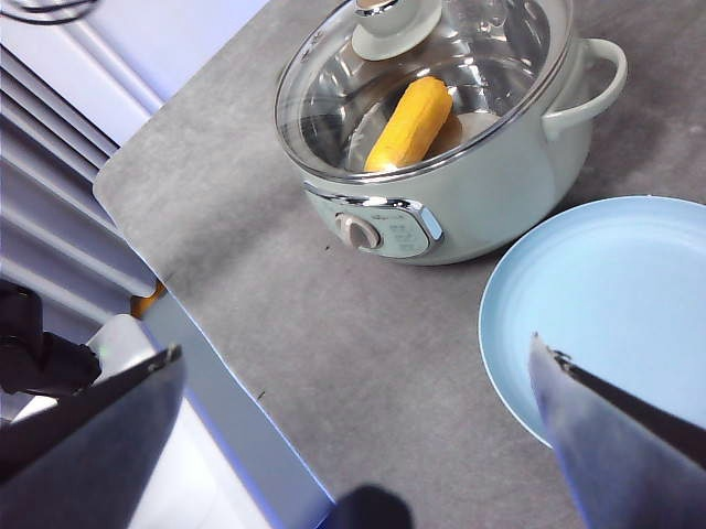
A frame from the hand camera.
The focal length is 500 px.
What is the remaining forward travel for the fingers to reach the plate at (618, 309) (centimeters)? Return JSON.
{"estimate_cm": 20.3}
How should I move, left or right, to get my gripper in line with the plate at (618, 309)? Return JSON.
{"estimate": "right"}
